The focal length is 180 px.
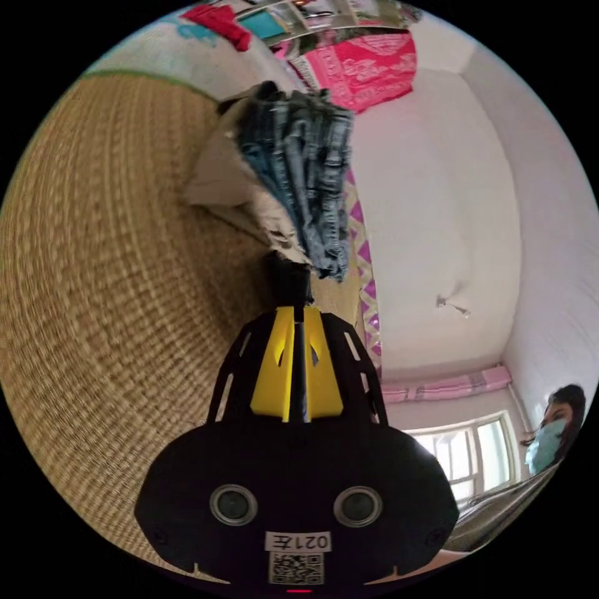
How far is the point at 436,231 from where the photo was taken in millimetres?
1220

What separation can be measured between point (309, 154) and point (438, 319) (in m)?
2.042

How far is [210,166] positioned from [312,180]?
0.428 ft

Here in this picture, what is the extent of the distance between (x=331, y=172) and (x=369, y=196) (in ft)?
4.982

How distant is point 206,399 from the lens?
0.150 m

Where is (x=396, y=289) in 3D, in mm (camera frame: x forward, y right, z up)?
(1634, 973, 155)

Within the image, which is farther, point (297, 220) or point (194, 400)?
point (297, 220)

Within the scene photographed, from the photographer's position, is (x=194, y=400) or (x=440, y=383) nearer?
(x=194, y=400)

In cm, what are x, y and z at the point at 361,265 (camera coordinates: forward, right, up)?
(166.9, 60.8, 39.3)

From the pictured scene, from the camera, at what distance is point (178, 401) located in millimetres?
121

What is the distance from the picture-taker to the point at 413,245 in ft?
4.514

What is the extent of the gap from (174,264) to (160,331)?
0.198 ft

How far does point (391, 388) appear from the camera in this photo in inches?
78.18

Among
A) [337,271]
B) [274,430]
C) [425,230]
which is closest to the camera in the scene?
[274,430]

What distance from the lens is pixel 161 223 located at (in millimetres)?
118

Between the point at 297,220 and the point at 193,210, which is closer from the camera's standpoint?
the point at 193,210

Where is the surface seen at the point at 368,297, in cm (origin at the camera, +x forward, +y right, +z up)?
(179.7, 72.4, 7.7)

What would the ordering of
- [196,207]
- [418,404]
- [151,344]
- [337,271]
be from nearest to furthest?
[151,344], [196,207], [337,271], [418,404]

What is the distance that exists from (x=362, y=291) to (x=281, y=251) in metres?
1.649

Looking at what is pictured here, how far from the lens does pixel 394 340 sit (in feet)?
6.221

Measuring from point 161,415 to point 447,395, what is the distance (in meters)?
2.653

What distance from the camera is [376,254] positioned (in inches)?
61.48

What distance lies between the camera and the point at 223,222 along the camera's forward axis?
189mm
